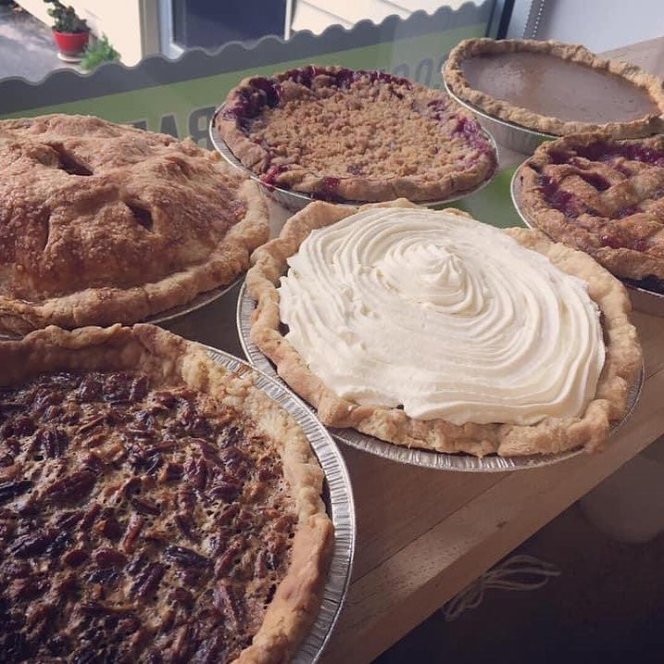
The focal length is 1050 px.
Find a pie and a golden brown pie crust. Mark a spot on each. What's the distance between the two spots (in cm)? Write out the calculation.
Pie: at (444, 331), depth ≈ 65.0 cm
Golden brown pie crust: at (444, 430), depth ≈ 59.6 cm
Difference in the image plane ≈ 5.6 cm
Depth difference = 65.0 − 59.6 = 5.4 cm
Total distance = √(difference in the image plane² + depth difference²) = √(5.6² + 5.4²) = 7.8 cm
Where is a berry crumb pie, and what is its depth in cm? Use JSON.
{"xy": [354, 134], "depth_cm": 89.1}
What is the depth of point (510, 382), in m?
0.627
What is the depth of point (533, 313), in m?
0.677
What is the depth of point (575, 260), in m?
0.742
